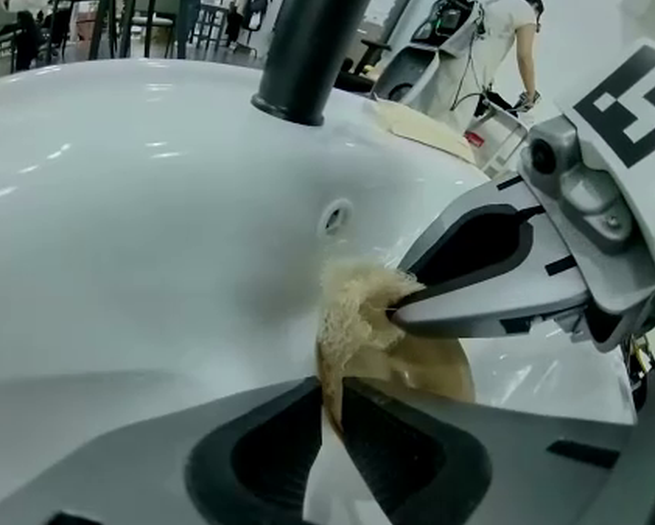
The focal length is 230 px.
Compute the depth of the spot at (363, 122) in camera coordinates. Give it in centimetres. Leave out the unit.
17.1
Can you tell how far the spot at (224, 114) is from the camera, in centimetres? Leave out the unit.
9.7
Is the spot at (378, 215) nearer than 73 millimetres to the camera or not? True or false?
false
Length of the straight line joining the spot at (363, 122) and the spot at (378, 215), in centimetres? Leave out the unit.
8.6
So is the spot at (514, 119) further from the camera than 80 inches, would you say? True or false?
false
